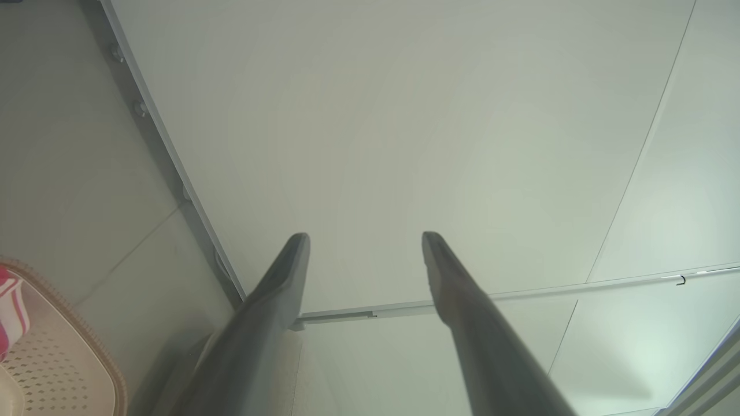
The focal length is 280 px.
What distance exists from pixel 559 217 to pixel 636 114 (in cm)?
30.3

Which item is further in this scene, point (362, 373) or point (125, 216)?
point (362, 373)

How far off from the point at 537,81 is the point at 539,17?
0.121m

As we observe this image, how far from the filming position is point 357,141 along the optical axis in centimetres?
67.2

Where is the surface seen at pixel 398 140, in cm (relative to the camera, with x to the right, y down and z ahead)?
(6.5, -19.3, 67.3)

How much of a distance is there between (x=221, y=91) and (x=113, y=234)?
377 mm

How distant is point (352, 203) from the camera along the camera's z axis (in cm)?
76.6

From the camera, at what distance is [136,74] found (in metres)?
0.574

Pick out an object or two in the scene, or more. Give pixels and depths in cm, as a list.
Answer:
- basket [69, 329]: 33.8 cm

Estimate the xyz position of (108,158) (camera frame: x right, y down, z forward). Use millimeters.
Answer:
(-553, -133, 570)

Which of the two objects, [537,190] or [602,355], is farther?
[602,355]

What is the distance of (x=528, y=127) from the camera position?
2.160 feet

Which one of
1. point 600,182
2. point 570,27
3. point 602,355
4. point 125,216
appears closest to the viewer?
point 570,27

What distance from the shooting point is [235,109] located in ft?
2.037

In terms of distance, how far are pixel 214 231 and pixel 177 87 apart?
380 mm

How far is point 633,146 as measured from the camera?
678mm

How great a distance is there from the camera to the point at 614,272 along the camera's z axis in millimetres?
915

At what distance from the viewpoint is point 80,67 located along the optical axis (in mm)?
517
